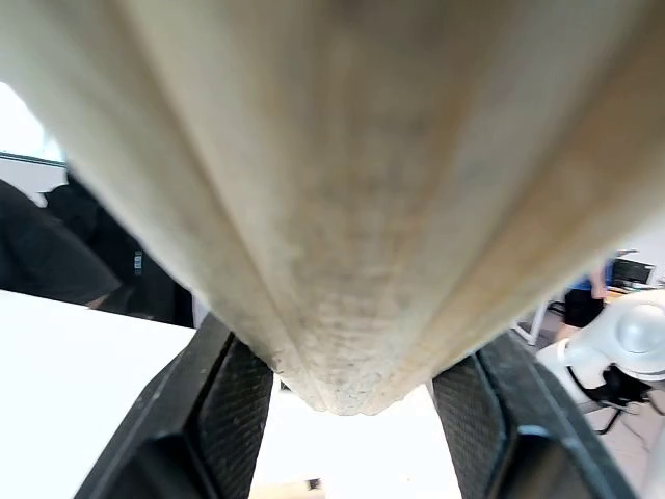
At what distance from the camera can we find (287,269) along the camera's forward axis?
0.200 feet

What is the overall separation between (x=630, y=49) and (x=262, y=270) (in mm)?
75

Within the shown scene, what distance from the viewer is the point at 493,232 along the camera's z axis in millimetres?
54

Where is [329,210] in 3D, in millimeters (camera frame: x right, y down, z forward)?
(-2, -10, 54)

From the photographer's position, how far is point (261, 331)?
68mm

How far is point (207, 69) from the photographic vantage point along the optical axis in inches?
2.08

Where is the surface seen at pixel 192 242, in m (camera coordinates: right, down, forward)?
(-0.031, -0.006, 0.066)

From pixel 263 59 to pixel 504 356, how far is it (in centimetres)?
7.1

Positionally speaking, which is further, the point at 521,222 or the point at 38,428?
the point at 38,428

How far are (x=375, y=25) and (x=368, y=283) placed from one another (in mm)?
44

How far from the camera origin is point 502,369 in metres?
0.062

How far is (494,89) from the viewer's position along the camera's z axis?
53 mm

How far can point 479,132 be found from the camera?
5.3 centimetres

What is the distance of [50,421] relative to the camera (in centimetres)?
40.4

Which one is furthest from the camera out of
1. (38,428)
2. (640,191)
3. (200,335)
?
(38,428)

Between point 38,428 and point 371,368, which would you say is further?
point 38,428

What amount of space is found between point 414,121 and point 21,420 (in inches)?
22.92

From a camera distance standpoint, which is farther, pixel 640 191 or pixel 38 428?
pixel 38 428

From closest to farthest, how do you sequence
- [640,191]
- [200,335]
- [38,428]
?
[640,191] → [200,335] → [38,428]

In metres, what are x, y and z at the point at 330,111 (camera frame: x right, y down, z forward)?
(-0.002, -0.027, 0.053)

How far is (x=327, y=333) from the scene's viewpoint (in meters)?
0.067

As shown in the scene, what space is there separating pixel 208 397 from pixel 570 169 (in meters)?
0.075

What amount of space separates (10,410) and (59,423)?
2.81 inches
